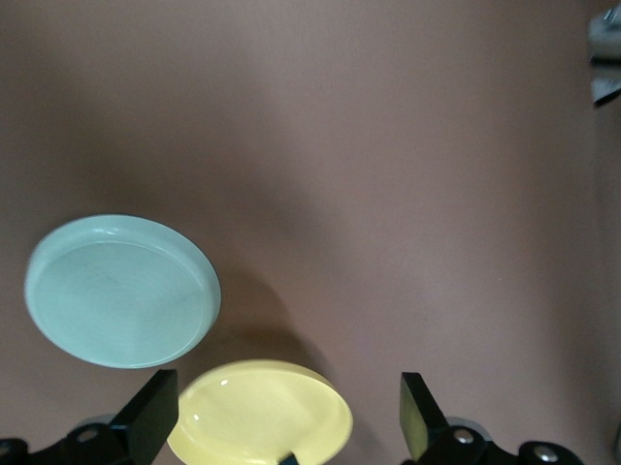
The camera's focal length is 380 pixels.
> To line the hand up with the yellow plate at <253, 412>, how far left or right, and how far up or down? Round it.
Left: 0.05 m, down: 0.14 m.
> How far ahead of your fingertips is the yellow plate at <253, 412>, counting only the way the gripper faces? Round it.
0.22 m.
